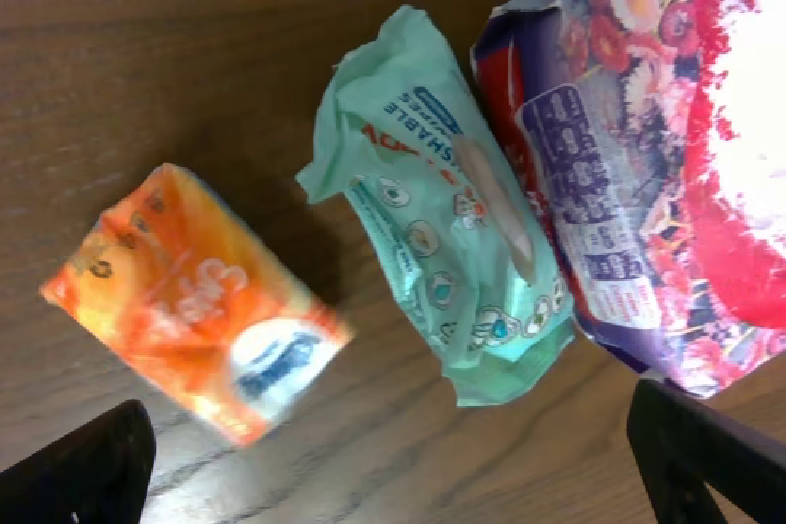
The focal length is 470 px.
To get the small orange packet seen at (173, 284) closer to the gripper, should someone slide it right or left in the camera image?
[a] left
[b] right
[b]
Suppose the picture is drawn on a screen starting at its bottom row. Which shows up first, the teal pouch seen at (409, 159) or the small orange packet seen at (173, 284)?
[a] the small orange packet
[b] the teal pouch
[a]
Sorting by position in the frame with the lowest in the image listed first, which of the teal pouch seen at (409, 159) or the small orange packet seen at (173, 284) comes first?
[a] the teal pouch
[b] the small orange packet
[b]
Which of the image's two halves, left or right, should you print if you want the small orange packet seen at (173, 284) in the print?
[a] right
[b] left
[b]
